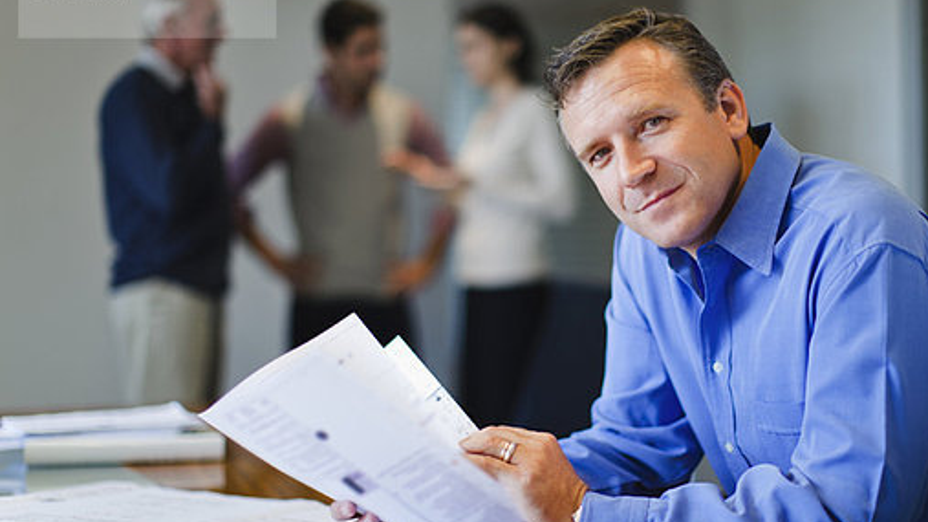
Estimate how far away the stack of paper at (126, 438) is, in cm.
158.6
